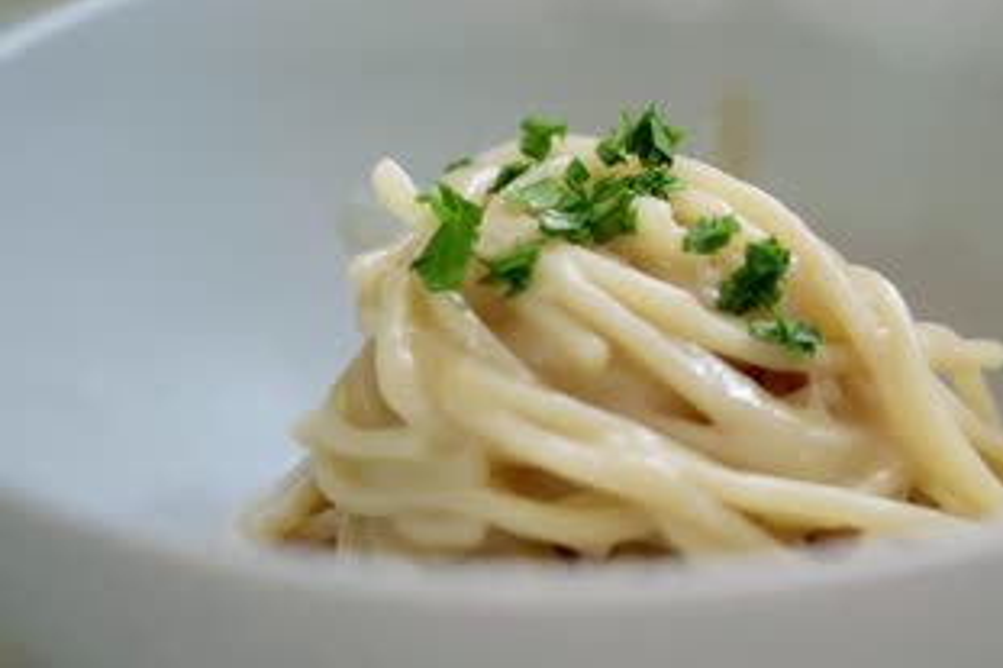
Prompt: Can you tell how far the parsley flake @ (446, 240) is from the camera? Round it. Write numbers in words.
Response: Thirty-five centimetres

